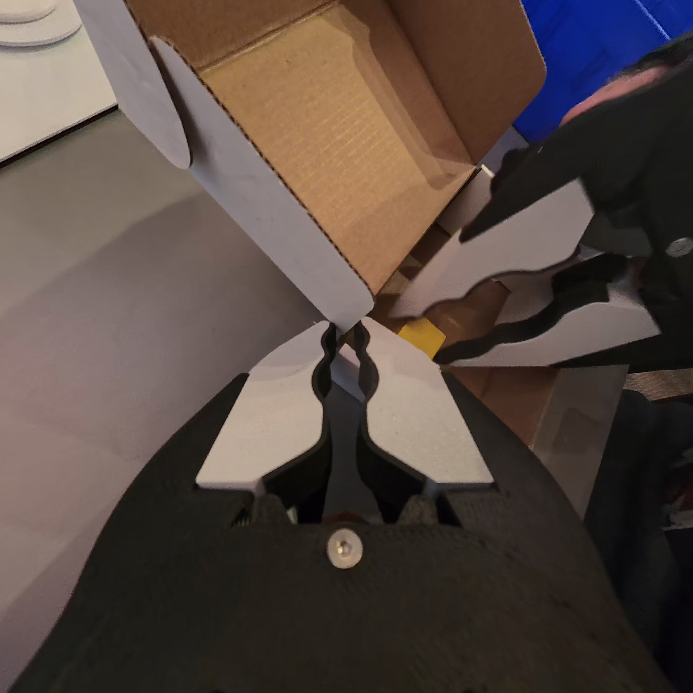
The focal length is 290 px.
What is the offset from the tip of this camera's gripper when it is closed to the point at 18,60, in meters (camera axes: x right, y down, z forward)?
(-0.179, -0.146, 0.016)

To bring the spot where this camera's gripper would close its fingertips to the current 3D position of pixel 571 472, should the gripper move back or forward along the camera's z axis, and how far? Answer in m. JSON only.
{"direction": "forward", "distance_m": 0.075}

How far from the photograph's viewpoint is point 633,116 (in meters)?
0.079

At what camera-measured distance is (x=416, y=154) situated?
0.152 m

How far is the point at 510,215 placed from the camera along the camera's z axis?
10.5 centimetres

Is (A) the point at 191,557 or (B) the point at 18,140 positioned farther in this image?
(B) the point at 18,140

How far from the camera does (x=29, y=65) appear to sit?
0.523 ft

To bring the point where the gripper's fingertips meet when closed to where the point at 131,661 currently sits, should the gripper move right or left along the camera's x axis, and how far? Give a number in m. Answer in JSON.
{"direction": "left", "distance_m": 0.028}

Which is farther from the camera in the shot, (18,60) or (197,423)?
(18,60)

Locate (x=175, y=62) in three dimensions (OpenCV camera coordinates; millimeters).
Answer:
(-39, -64, 66)

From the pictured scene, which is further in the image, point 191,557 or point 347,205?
point 347,205

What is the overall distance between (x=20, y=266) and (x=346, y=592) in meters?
0.199

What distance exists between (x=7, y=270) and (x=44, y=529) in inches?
4.69

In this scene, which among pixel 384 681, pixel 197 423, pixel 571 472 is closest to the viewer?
pixel 384 681

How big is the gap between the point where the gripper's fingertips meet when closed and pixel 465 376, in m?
0.109

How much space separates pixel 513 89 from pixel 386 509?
0.756ft

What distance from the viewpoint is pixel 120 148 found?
0.553 feet

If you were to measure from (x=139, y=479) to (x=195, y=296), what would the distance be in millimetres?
121

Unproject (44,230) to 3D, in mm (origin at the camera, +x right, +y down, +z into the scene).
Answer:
(-153, -59, 147)

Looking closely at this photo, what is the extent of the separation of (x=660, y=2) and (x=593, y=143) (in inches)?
17.80

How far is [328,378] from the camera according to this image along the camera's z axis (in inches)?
4.07

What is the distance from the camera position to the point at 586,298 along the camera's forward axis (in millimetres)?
117

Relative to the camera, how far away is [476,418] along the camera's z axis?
78mm

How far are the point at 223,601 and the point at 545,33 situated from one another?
1.301 feet

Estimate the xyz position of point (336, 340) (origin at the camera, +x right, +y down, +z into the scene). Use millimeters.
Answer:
(-4, -3, 130)

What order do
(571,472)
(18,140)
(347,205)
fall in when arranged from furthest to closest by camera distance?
(571,472), (18,140), (347,205)

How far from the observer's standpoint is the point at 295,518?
15.0cm
